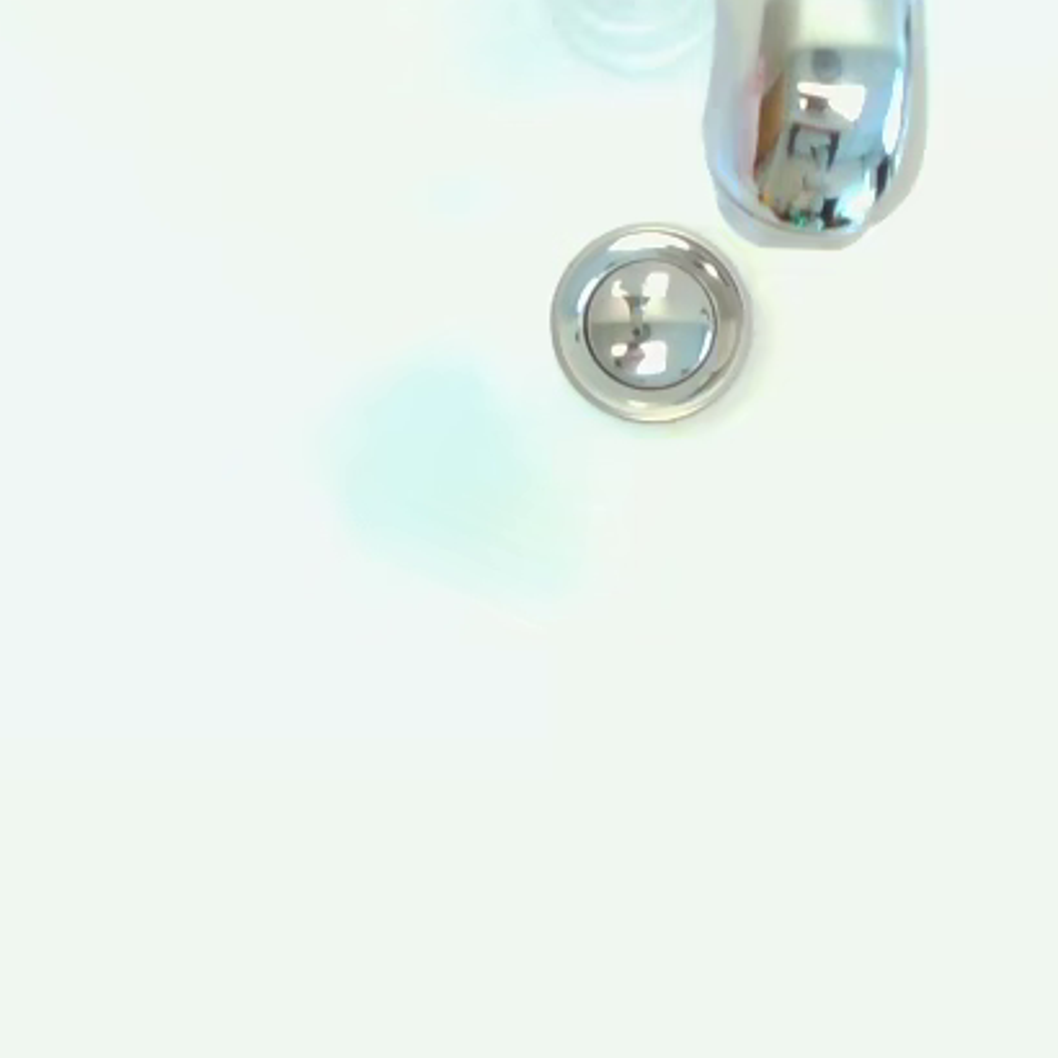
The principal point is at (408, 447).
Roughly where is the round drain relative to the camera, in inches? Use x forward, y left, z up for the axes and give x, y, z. [17.2, -2.7, 1.6]
